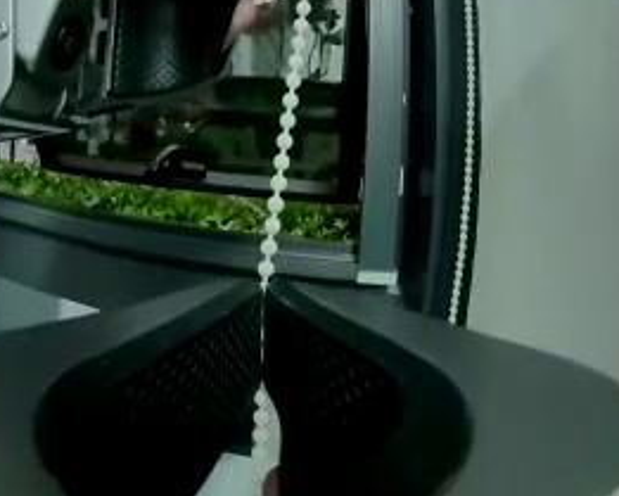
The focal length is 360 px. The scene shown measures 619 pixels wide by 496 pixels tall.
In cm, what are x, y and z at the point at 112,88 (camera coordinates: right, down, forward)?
(-7.1, -5.3, 10.8)

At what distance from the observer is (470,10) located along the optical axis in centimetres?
21.5

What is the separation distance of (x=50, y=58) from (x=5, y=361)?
3.11 inches

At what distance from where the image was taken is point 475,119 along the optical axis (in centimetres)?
23.5

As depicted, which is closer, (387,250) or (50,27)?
(50,27)

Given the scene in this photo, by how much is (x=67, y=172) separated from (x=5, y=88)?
74.3cm

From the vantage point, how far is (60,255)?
331mm

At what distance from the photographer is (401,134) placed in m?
0.276

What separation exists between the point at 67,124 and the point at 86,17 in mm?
48

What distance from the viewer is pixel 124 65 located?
0.349 feet

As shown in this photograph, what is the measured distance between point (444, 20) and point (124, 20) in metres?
0.224

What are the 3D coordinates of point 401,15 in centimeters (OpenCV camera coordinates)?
(8.3, -18.6, 25.2)

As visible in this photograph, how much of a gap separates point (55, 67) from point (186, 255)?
24.2cm

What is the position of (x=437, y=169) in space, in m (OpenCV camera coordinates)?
(0.091, -0.051, 0.247)

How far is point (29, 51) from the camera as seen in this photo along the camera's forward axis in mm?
68

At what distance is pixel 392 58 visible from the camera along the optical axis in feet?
0.857

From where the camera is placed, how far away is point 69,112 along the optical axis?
109 millimetres

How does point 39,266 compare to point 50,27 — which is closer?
point 50,27

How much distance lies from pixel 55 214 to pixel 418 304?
345 mm

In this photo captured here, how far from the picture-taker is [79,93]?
10.7cm

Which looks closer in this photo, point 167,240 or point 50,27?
point 50,27
